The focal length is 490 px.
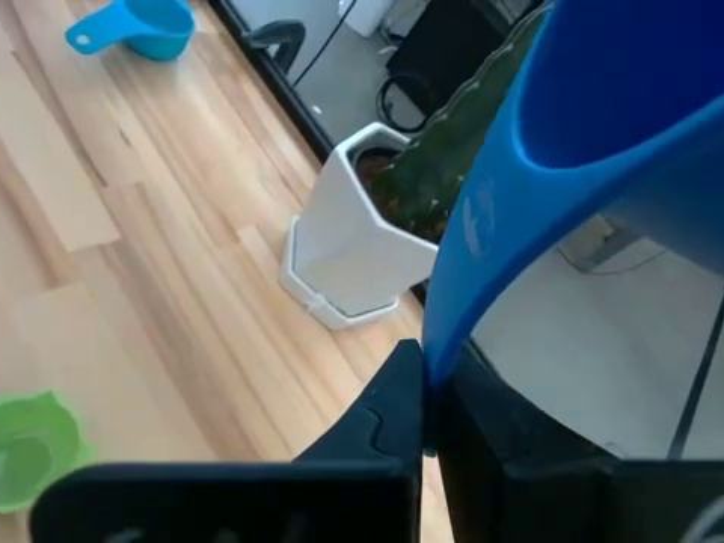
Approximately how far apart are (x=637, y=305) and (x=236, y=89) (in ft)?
9.684

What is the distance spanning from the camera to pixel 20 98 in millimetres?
419

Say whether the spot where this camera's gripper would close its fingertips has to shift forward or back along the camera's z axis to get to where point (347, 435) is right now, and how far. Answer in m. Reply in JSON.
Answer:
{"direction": "back", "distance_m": 0.045}

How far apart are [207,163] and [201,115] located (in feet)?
0.220

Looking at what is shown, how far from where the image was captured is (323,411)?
415 mm

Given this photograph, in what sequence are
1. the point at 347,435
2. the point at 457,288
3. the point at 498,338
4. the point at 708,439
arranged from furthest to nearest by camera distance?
the point at 708,439, the point at 498,338, the point at 457,288, the point at 347,435

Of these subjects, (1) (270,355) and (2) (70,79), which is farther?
(2) (70,79)

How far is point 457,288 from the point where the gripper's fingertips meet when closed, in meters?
0.025

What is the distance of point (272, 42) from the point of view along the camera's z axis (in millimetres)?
623

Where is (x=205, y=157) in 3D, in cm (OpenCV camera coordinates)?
(-15.5, -11.4, 49.5)

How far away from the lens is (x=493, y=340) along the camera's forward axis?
198.2cm

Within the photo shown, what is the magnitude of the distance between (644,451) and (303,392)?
7.479 ft

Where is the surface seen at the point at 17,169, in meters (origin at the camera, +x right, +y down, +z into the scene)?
(-0.264, -0.078, 0.384)

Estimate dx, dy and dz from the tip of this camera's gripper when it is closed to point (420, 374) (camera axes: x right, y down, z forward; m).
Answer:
(-0.005, -0.001, -0.023)

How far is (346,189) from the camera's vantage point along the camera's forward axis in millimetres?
377

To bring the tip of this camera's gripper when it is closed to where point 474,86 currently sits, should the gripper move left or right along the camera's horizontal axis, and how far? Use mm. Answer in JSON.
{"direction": "right", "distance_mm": 62}

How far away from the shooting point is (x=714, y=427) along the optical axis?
8.471ft

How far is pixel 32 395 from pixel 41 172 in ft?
0.639

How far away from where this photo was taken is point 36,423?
0.289 m

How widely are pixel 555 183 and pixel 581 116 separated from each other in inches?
1.49

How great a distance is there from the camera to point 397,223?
394 mm

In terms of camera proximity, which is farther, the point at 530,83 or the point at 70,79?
the point at 70,79

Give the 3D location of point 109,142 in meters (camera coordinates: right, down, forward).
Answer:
(-0.224, -0.115, 0.443)

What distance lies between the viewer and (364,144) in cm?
41.0

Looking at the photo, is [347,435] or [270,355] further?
[270,355]

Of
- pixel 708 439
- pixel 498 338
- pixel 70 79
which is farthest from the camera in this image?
pixel 708 439

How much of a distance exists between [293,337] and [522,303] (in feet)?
6.425
